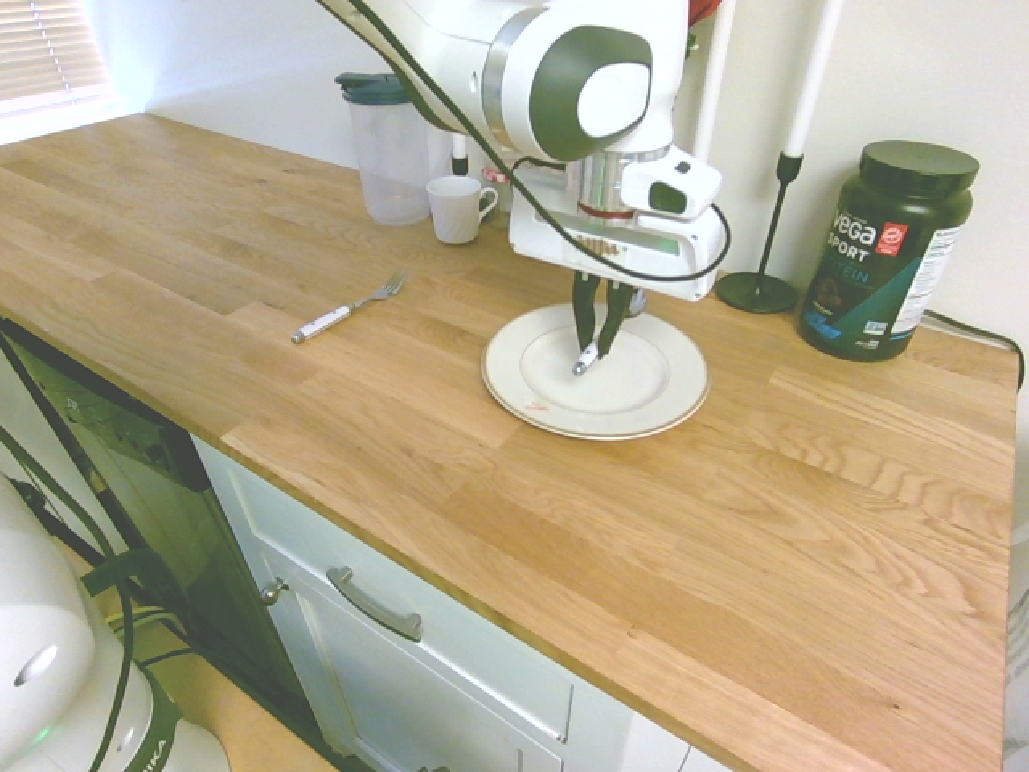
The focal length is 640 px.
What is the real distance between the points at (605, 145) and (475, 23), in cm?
12.2
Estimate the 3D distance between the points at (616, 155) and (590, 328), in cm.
18.8
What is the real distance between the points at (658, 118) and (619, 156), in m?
0.040
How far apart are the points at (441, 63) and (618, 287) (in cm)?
24.7
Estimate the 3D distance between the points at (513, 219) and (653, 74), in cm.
20.4
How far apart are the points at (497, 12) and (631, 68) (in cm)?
10.0
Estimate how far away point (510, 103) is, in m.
0.414
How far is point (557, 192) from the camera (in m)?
0.566
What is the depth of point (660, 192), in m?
0.499
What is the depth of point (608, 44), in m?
0.401
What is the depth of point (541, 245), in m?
0.606
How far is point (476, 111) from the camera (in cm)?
44.3
